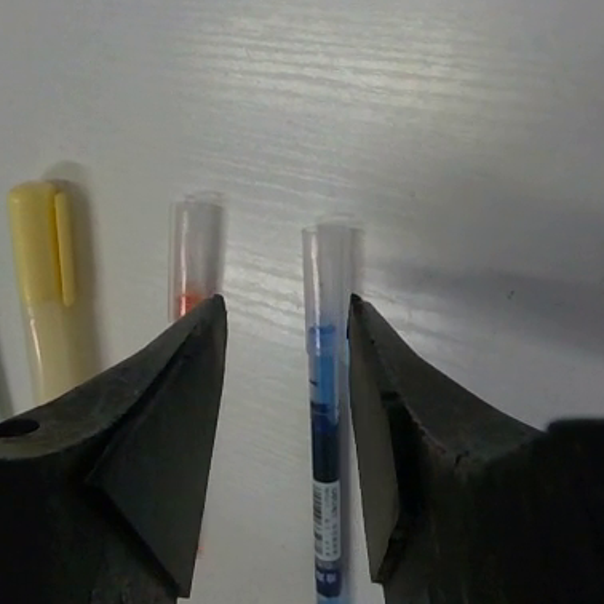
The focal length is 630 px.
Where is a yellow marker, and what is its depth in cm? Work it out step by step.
Position in the image: (35, 203)
Edge pixels: (20, 294), (74, 288)
Apparent span = sqrt((74 - 20)^2 + (294 - 288)^2) = 54 px
Real span: about 1.8 cm
Distance from the camera = focal length * real span / apparent span = 630 * 1.8 / 54 = 21.0 cm
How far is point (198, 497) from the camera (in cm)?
11.9
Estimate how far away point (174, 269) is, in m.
0.211
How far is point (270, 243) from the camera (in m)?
0.196
